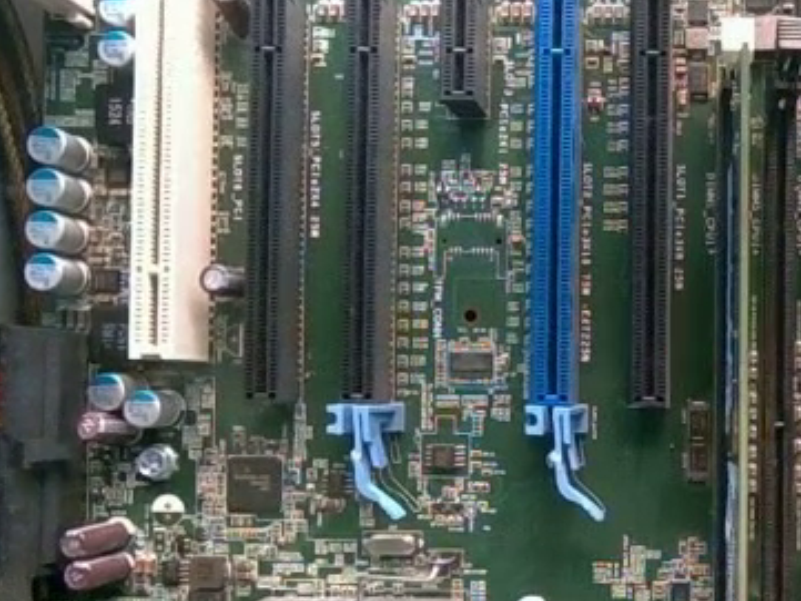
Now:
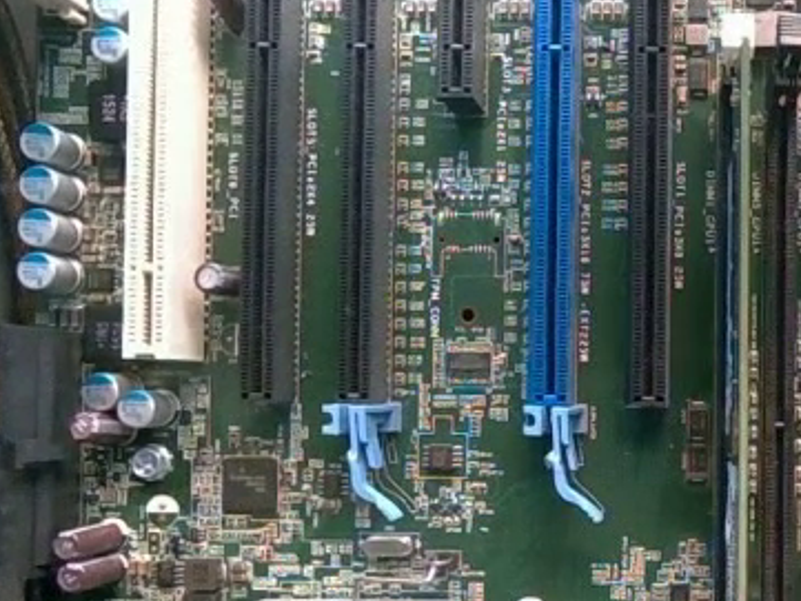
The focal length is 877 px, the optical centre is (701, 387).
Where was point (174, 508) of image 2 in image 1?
[179, 508]
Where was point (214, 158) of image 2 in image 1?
[218, 161]
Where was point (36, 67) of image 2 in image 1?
[43, 71]
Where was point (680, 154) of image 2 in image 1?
[680, 156]
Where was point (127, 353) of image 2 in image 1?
[133, 354]
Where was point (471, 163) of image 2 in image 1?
[473, 165]
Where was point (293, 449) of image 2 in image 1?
[298, 448]
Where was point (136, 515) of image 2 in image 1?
[142, 514]
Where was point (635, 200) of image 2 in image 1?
[636, 202]
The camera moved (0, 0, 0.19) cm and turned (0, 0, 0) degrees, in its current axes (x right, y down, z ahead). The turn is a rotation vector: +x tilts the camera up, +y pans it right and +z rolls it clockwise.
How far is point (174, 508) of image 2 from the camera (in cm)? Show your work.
In image 1: (179, 508)
Lens distortion: small
Without the rotation = (179, 508) rotated by (0, 0, 0) degrees = (179, 508)
Parallax in x = 179 - 174 = 5 px, too small to triangulate
Depth by eye ≈ 19.1 cm
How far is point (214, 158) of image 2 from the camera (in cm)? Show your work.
In image 1: (218, 161)
Lens distortion: small
Without the rotation = (218, 161) rotated by (0, 0, 0) degrees = (218, 161)
Parallax in x = 218 - 214 = 4 px, too small to triangulate
Depth by eye ≈ 19.2 cm
